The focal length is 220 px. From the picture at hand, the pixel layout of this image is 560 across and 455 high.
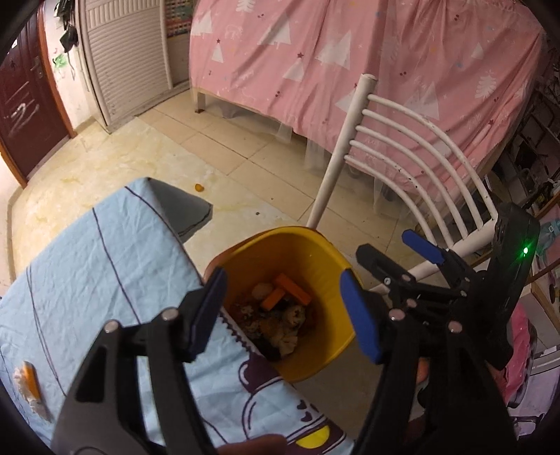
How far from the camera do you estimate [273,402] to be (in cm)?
13.2

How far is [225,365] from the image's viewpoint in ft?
0.474

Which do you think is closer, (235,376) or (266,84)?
(235,376)

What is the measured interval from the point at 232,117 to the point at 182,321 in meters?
1.753

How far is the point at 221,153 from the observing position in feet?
4.376

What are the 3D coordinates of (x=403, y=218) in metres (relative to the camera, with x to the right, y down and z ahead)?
(0.747, -0.014, 1.199)

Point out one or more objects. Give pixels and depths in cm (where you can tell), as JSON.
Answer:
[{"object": "yellow bin", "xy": [324, 250], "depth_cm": 34.3}, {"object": "blue tablecloth", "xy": [88, 266]}]

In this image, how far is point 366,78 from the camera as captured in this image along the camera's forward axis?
29.8 cm

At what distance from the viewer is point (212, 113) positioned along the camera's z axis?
5.182 ft

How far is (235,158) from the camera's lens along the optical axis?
52.08 inches

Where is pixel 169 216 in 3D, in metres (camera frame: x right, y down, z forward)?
(-0.186, -0.007, 0.320)

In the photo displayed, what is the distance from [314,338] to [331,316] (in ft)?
0.226

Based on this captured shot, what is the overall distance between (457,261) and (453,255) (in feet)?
0.047

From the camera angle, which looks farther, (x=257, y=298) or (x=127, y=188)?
(x=257, y=298)

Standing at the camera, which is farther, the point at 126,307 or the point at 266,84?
the point at 266,84

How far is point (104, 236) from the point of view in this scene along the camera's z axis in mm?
183

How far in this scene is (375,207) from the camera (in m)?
1.179

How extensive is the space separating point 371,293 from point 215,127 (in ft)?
5.492
